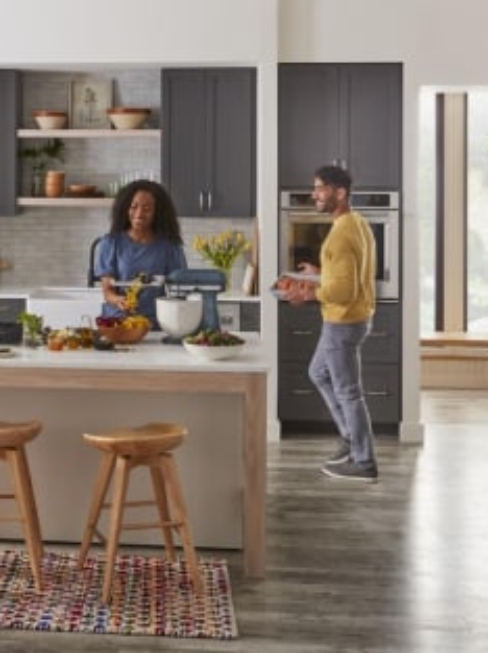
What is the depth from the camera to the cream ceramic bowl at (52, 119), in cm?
919.5
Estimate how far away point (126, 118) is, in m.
9.160
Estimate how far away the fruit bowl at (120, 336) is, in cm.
584.4
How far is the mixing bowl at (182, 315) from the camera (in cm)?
591.0
